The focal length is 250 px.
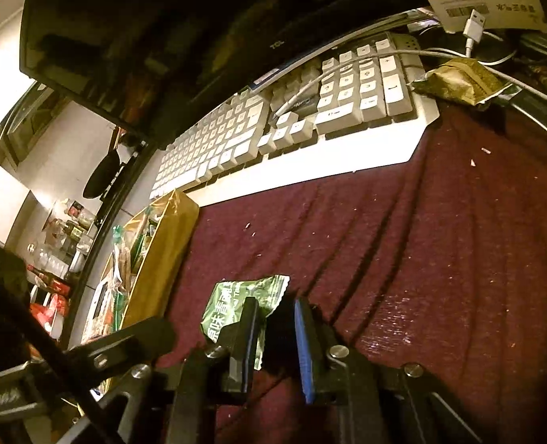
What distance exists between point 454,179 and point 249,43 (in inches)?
10.71

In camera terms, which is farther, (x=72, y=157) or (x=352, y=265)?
(x=72, y=157)

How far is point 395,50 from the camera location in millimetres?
154

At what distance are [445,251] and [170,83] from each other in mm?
398

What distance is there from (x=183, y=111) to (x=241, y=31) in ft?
0.612

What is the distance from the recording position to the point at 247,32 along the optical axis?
230 mm

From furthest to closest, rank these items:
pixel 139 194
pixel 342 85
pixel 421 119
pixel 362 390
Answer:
1. pixel 139 194
2. pixel 342 85
3. pixel 421 119
4. pixel 362 390

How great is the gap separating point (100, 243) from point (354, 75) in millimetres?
1095

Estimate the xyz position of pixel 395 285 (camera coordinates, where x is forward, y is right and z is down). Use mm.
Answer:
(95, 53, 26)

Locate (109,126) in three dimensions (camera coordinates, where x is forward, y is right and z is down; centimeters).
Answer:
(132.4, -110.6, -67.4)

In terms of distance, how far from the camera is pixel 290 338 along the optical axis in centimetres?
11.7

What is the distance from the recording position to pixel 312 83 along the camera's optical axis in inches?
7.60

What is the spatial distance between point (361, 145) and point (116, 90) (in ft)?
1.389

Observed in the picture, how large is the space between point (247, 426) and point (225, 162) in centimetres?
23.5

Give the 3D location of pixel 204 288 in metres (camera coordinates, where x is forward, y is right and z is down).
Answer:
(0.192, -0.057, 0.053)

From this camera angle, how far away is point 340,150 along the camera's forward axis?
16.8 centimetres

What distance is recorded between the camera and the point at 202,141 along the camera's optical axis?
1.056ft

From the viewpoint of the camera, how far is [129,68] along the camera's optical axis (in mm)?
288

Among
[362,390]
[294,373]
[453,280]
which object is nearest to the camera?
[362,390]

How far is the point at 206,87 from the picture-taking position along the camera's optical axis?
1.041 feet

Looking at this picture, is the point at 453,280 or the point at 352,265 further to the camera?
the point at 352,265

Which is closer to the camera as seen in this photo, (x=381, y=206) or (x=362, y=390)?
(x=362, y=390)

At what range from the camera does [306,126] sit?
19.3 centimetres
